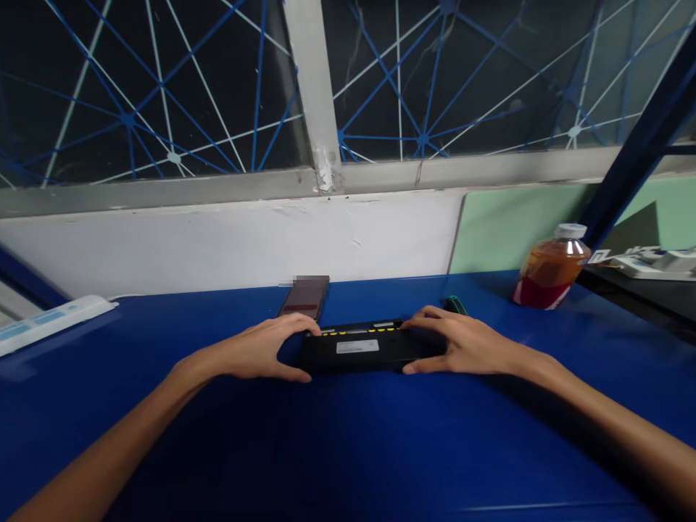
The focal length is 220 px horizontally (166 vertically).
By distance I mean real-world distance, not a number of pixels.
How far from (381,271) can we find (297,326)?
0.882 feet

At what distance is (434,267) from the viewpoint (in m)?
0.503

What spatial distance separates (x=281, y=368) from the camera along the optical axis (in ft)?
0.847

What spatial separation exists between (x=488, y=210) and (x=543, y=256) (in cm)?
14.2

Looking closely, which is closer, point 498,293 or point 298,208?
point 298,208

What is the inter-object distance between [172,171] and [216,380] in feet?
1.593

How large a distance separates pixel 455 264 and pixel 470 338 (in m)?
0.288

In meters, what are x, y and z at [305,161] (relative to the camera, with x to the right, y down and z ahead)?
(-0.082, -0.253, 0.421)

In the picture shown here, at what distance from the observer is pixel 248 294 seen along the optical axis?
0.450 metres

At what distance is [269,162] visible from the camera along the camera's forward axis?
423 millimetres

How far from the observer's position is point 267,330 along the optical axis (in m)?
0.265

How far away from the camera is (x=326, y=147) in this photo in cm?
39.3

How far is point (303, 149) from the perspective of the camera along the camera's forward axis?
409mm

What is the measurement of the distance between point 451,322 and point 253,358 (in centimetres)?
22.9

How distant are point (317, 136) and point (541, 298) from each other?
51.7 cm

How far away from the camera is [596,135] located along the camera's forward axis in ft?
1.418

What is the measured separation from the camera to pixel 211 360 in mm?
228

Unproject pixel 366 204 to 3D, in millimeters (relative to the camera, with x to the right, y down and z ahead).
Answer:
(33, -137, 403)

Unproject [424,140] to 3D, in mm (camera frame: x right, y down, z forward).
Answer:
(155, -319, 434)
